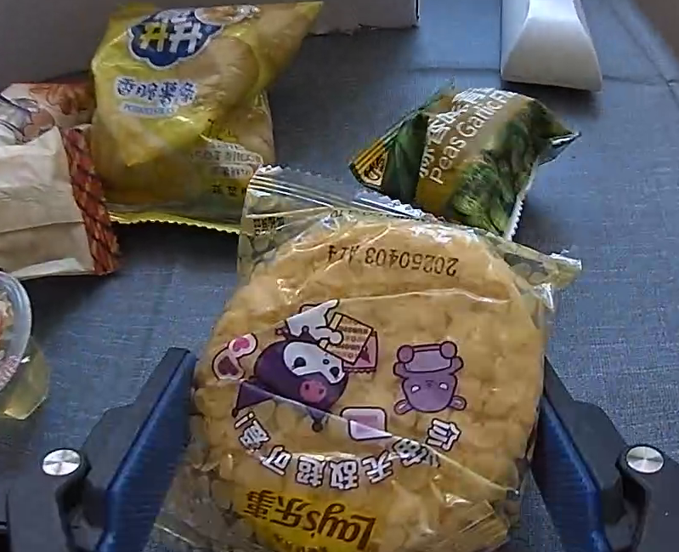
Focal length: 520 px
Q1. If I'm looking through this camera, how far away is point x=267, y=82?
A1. 17.9 centimeters.

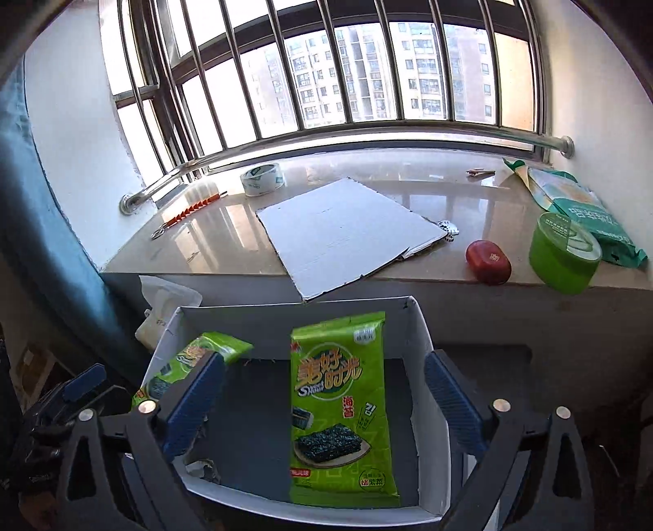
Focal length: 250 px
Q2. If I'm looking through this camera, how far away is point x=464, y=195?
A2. 37.2 centimeters.

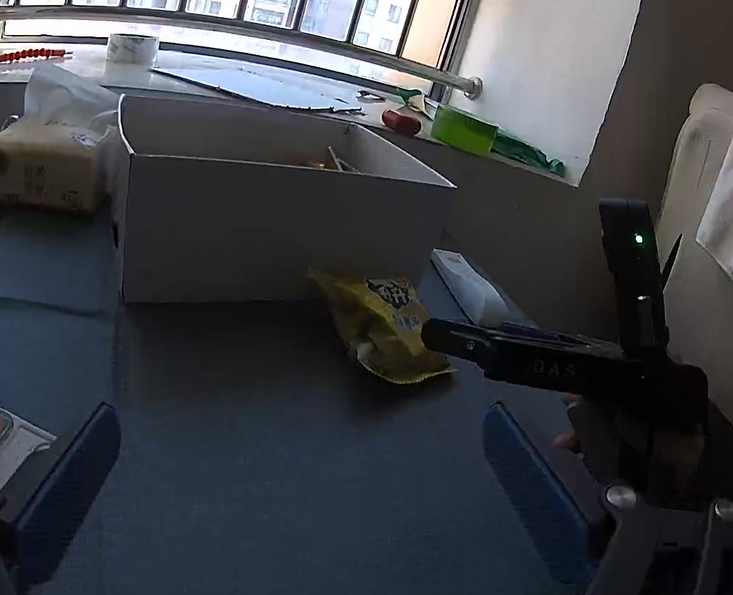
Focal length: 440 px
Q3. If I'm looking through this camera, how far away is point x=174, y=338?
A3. 28.9 centimeters.

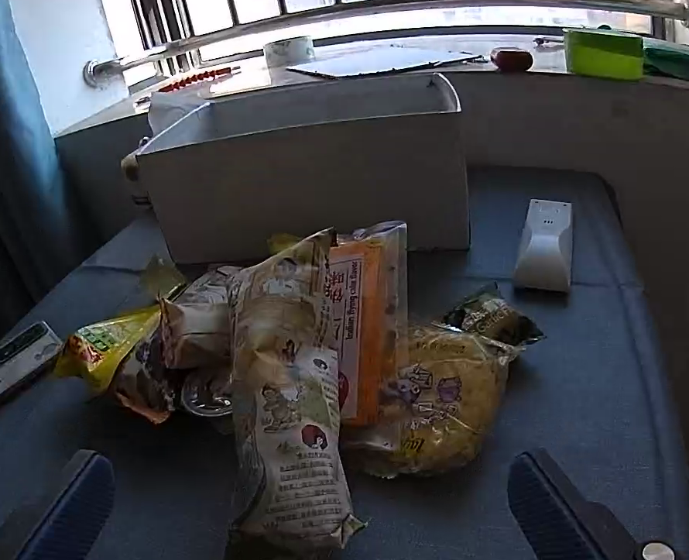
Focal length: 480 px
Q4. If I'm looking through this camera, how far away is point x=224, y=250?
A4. 43.8 centimeters.

